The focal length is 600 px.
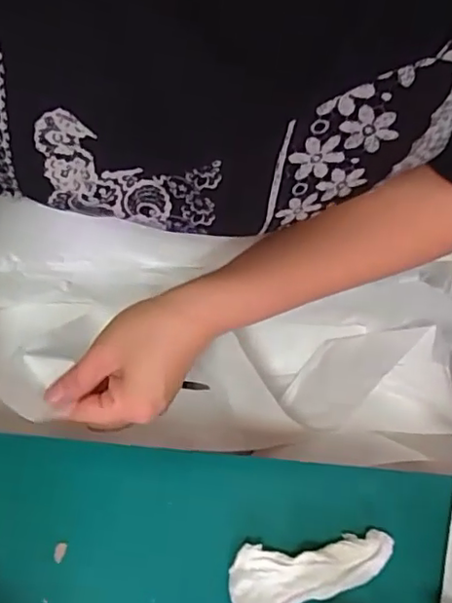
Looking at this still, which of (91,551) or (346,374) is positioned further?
(346,374)

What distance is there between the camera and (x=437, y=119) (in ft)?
0.806

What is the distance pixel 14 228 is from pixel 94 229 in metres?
0.083

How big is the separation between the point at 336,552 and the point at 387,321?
23.7 cm

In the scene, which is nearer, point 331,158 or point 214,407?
point 331,158

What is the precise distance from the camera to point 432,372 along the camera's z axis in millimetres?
518

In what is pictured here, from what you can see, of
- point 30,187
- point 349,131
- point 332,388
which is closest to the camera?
point 349,131

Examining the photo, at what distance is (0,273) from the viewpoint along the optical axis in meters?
0.489

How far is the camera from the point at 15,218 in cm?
47.2

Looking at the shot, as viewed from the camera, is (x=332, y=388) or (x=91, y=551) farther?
(x=332, y=388)

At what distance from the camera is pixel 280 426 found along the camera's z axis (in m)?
0.470

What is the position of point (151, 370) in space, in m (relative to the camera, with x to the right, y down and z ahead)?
(-0.046, 0.043, 0.369)

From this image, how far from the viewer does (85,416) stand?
0.378 metres

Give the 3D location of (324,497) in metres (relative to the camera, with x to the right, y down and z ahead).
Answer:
(0.059, 0.117, 0.363)

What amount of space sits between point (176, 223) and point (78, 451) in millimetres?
158

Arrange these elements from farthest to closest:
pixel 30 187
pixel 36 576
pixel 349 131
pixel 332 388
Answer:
pixel 332 388, pixel 36 576, pixel 30 187, pixel 349 131

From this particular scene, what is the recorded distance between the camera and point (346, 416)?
1.542ft

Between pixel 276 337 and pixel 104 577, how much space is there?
252mm

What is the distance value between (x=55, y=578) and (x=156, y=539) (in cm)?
6.1

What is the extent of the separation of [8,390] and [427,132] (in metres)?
0.305

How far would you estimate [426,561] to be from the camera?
353 mm

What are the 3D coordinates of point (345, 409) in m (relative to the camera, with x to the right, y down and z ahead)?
(0.093, 0.084, 0.473)

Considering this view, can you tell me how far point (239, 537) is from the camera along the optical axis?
0.357 metres
